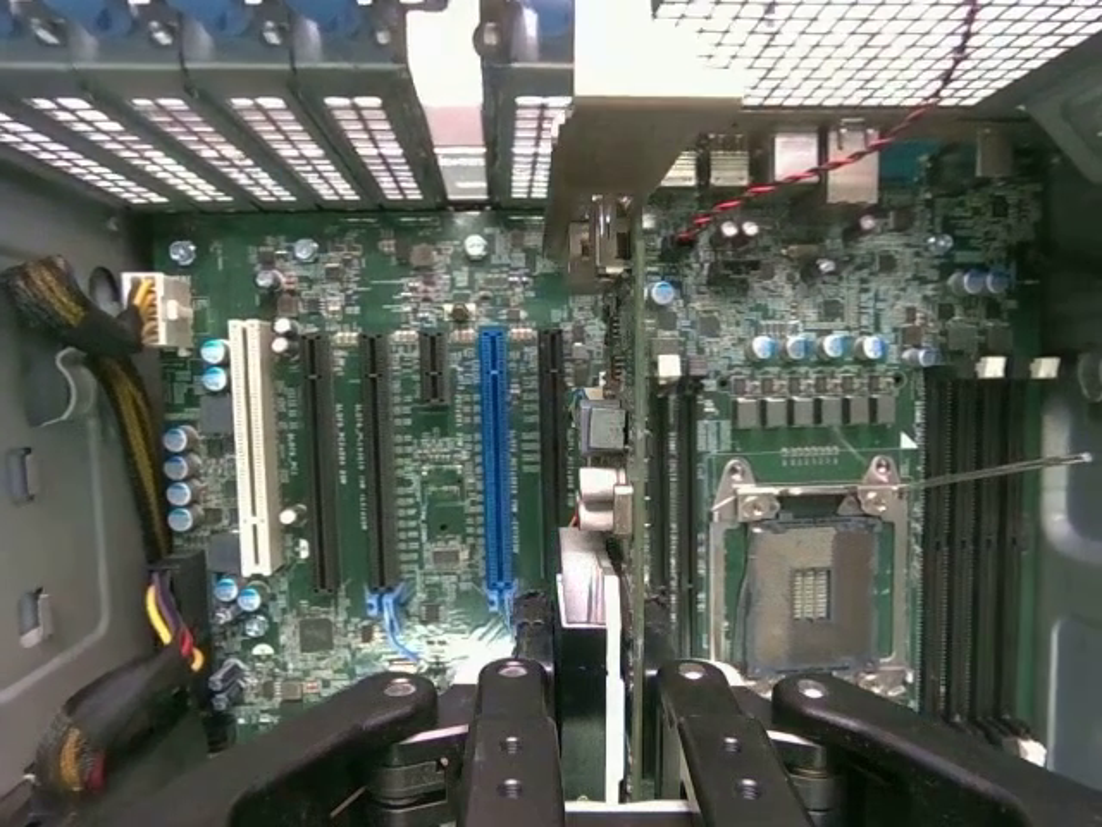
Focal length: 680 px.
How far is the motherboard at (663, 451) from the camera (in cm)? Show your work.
Actual size ≈ 27.9 cm
Endpoints: (165, 476), (947, 437)
Size in the image = √((947 - 165)² + (476 - 437)²) = 783 px
Depth = focal length · actual size / size in the image = 680 · 27.9 / 783 = 24.2 cm
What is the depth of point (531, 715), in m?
0.094
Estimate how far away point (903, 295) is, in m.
0.248
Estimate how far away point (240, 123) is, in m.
0.152
